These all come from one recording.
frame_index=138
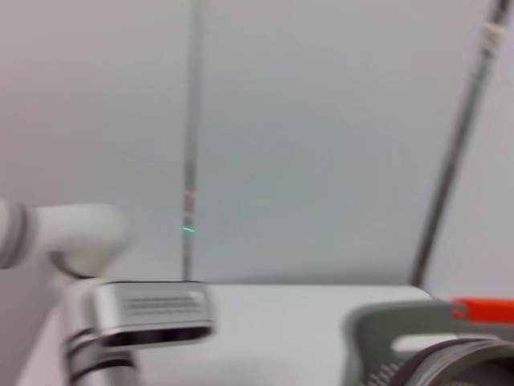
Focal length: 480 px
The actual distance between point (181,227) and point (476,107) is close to 45.7 cm.
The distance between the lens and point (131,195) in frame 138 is 70.0 cm.
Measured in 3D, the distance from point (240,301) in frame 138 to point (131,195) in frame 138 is 22.7 cm.
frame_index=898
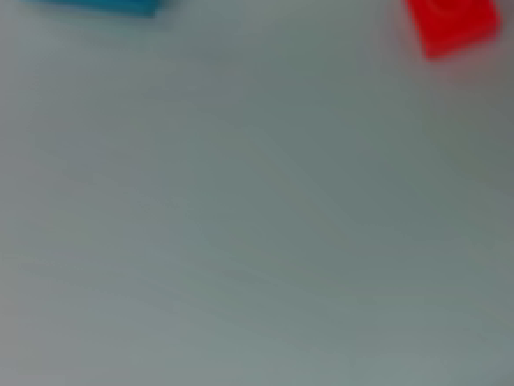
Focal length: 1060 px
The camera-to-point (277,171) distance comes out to 22.1 cm.
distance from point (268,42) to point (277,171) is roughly 2.8 cm
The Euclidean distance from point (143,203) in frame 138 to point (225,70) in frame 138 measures 22.9 cm.
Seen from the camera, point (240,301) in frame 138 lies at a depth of 73.9 cm.
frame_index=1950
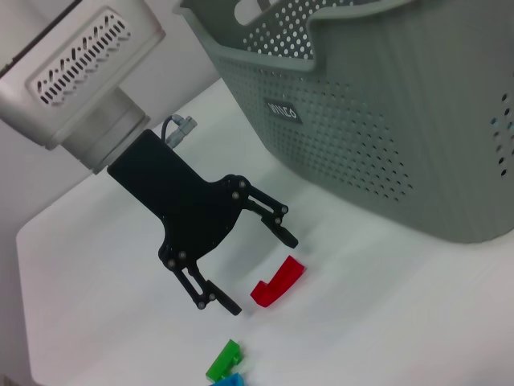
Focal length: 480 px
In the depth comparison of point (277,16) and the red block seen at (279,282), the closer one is the red block seen at (279,282).
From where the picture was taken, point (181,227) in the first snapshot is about 73.7 cm away.
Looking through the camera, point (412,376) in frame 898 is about 21.0 cm away.
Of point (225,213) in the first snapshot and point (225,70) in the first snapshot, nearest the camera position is point (225,70) in the first snapshot.
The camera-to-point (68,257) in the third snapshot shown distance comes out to 65.1 cm.
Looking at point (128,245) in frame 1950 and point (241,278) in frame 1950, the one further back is point (128,245) in frame 1950.
